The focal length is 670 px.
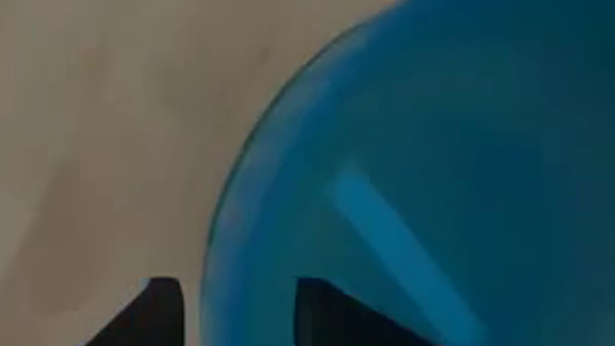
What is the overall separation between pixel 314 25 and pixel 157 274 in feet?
0.329

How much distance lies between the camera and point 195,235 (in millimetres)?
229

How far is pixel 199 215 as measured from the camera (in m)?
0.228

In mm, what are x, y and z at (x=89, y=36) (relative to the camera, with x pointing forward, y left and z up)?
(219, 74, 47)

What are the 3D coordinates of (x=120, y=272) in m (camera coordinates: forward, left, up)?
(0.226, 0.065, -0.035)

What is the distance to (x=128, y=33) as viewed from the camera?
22.1 centimetres

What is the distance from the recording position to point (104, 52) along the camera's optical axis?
22.0 centimetres

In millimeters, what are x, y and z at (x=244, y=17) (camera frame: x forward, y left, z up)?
(226, 22, 52)

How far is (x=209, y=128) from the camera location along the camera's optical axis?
22.7cm

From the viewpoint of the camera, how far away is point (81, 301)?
224 millimetres

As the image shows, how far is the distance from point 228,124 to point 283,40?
0.034 metres

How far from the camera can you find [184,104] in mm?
225

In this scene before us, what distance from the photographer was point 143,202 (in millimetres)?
225

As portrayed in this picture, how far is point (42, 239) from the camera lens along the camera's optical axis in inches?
8.71

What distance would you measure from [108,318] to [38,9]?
4.33 inches
